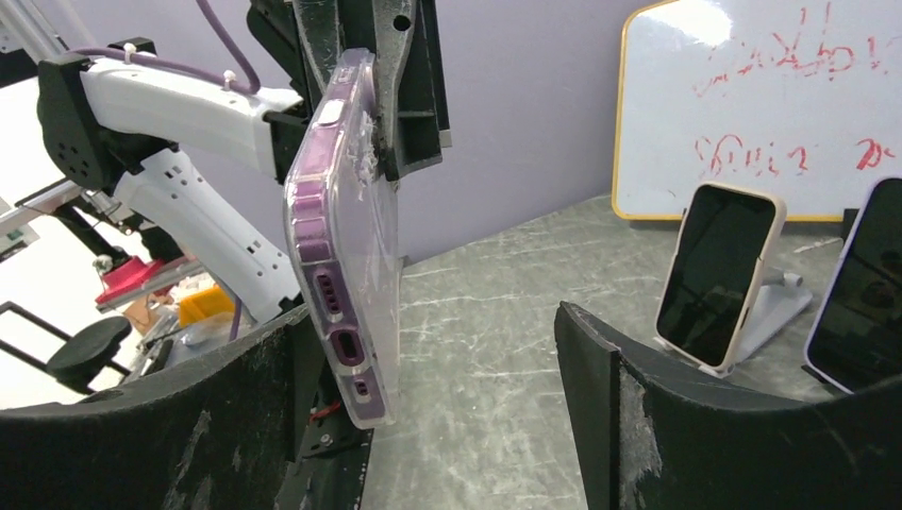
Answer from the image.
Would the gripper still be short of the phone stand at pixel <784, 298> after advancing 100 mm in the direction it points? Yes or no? Yes
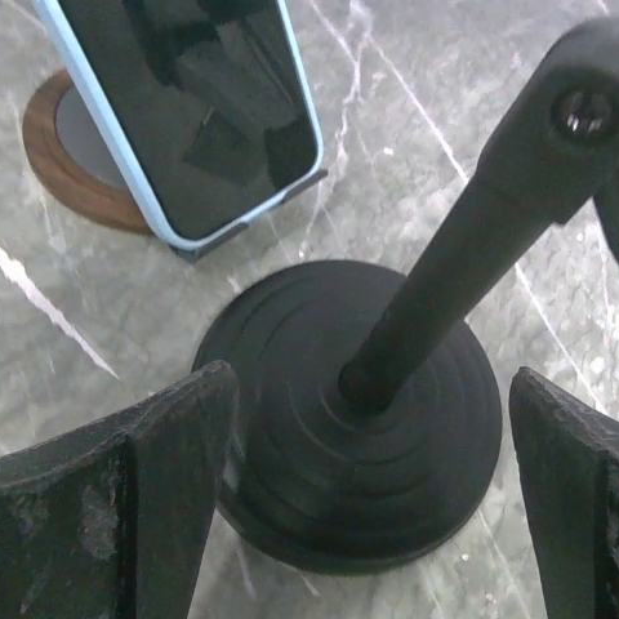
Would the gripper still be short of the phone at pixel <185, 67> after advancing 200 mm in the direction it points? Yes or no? No
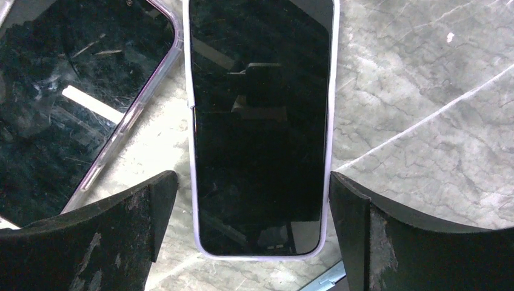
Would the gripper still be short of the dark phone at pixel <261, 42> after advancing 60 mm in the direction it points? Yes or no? No
